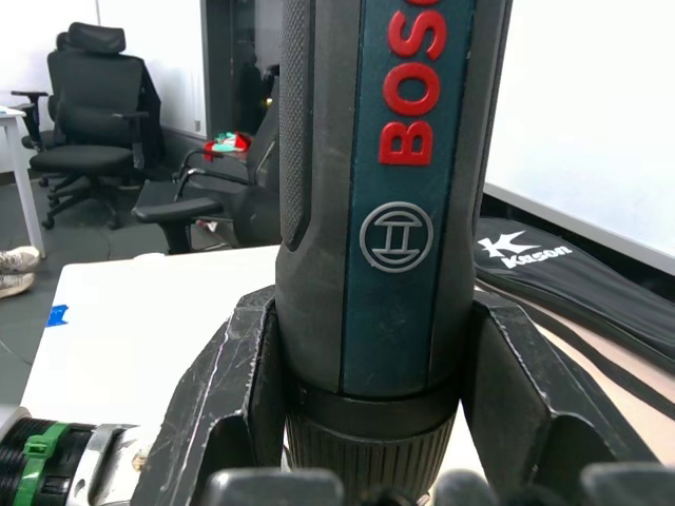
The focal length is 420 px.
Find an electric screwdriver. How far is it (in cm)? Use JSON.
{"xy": [390, 83], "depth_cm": 5.9}
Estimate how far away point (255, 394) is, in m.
0.060
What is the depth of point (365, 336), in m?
0.069
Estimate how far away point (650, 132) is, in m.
0.716
